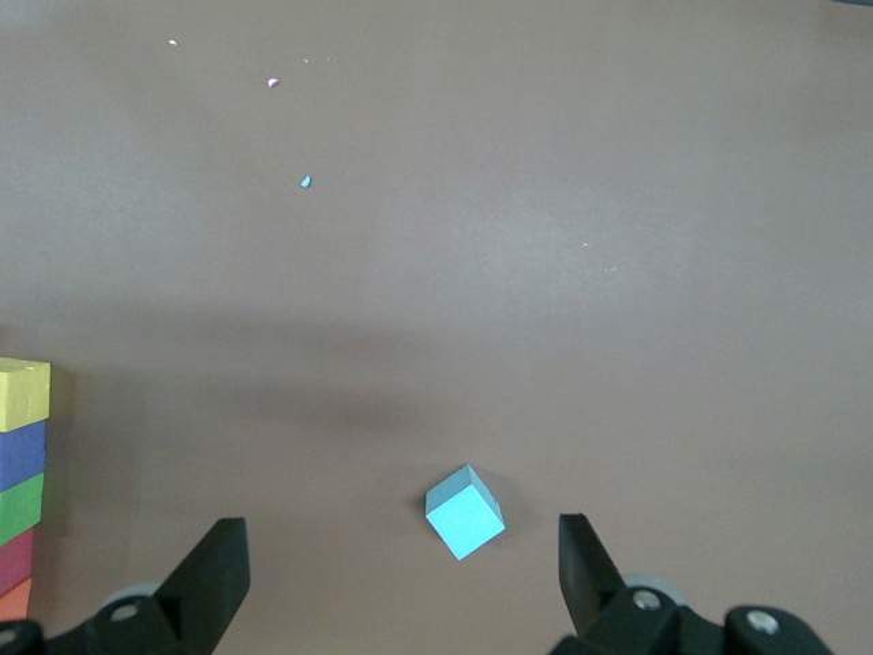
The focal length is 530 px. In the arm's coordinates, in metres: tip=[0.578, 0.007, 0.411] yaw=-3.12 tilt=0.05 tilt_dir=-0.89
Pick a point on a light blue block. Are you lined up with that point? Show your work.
Light blue block: pixel (461, 511)
Where the gripper would land: (438, 355)
Error right in the image ≈ 0.023 m
Error up in the image ≈ -0.150 m
Image right, in the arm's axes = (cos(yaw), sin(yaw)) = (cos(-3.12), sin(-3.12)) = (-1.000, -0.022)
Image up, in the arm's axes = (-sin(yaw), cos(yaw)) = (0.022, -1.000)
Move = error right × image right + error up × image up = 0.023 × (-1.000, -0.022) + (-0.150) × (0.022, -1.000) = (-0.026, 0.149) m
Target = tip + move = (0.578, 0.007) + (-0.026, 0.149) = (0.552, 0.156) m
Distance to move = √((-0.026)² + 0.149²) = 0.151 m
Lined up (within 0.02 m)? 0.151 ≥ 0.02, so no
